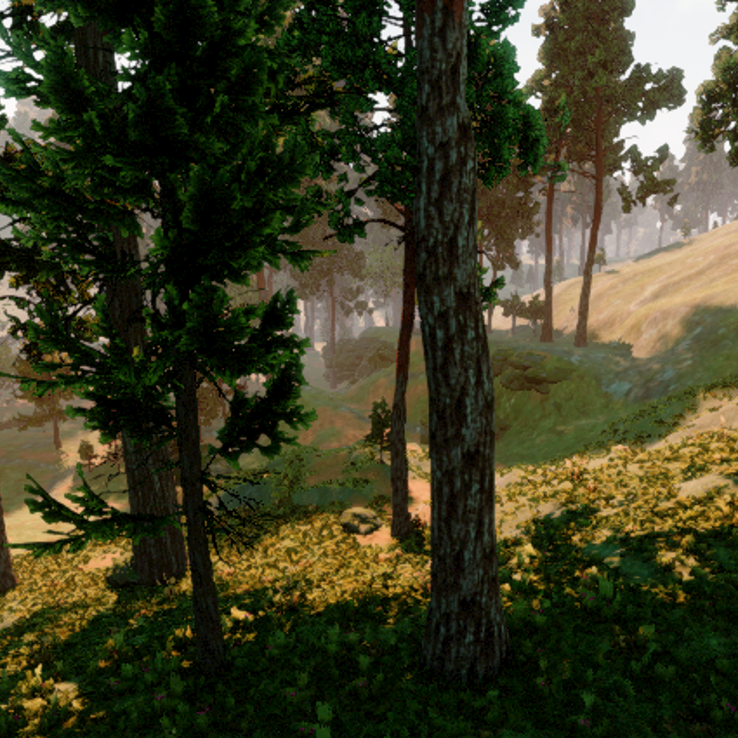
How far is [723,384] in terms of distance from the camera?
29964 millimetres

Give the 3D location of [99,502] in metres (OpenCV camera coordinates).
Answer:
(-3.75, 1.88, 7.72)

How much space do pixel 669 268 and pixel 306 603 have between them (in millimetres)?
64003

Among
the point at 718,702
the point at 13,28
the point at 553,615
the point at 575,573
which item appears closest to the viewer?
the point at 718,702

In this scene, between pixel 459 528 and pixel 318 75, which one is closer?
pixel 459 528

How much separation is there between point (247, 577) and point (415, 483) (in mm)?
11966

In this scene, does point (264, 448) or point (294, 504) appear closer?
point (264, 448)

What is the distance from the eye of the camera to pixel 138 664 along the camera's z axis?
34.9 ft

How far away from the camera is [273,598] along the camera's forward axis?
12977 mm

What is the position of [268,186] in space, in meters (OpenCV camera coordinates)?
(-1.35, -2.43, 7.60)

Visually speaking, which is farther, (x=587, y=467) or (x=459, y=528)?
(x=587, y=467)

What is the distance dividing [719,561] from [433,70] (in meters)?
9.38

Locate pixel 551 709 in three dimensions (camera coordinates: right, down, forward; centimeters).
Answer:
(232, 434, 685)

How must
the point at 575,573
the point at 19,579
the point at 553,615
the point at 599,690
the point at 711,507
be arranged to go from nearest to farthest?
the point at 599,690 < the point at 553,615 < the point at 575,573 < the point at 711,507 < the point at 19,579

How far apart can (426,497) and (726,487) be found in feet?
50.6

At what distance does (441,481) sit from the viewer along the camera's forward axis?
7627mm

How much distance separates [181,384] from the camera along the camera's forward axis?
840 centimetres

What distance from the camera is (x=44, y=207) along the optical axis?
23.8 ft

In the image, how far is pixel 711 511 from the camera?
487 inches

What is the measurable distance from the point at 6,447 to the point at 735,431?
69.1 meters

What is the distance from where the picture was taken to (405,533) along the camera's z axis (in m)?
20.6

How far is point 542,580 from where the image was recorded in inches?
452

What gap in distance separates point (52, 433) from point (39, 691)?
67.2 metres
